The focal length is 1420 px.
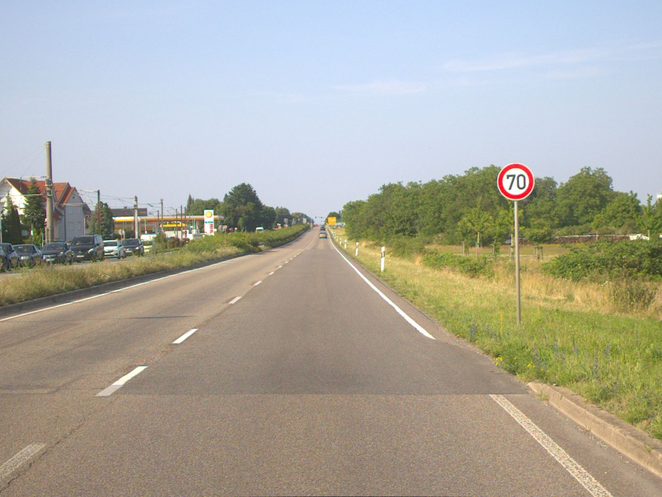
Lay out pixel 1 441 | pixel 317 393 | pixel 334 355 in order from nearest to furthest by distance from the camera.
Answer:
1. pixel 1 441
2. pixel 317 393
3. pixel 334 355

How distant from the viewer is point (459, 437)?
1087 cm

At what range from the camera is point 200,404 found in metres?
12.8

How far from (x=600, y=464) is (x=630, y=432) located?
830mm

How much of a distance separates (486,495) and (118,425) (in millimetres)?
3828

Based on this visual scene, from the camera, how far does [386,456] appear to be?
10025 millimetres

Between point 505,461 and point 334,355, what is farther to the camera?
point 334,355

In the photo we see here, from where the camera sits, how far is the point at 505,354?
55.7ft

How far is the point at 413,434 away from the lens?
11.0 meters

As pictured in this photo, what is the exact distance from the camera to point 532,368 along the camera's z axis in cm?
1448

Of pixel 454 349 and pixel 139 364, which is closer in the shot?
pixel 139 364

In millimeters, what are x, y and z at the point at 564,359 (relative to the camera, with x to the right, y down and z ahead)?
(2741, 1289, 16632)

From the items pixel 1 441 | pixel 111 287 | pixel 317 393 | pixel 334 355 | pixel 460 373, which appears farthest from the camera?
pixel 111 287

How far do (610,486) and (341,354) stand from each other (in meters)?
9.66

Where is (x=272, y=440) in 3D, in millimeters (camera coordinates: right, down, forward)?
(-430, 1416, 10531)

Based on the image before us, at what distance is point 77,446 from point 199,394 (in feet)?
11.4

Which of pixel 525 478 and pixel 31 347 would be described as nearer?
pixel 525 478

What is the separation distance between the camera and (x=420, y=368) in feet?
53.6

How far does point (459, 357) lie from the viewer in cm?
1780

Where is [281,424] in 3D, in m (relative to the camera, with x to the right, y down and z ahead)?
(-0.39, 1.41, 11.43)

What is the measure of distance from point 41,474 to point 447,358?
9083mm

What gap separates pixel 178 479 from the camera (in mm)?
9025

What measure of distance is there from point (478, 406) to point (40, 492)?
5.19 meters
